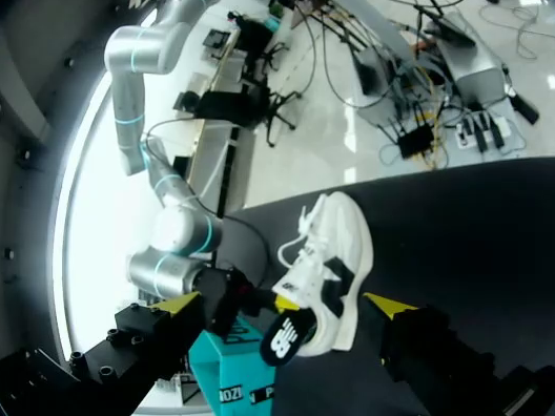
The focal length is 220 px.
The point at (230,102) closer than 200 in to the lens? yes
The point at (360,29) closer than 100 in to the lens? yes
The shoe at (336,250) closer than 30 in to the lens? yes
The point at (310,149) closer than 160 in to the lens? yes
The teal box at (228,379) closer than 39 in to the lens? yes
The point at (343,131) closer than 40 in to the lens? no
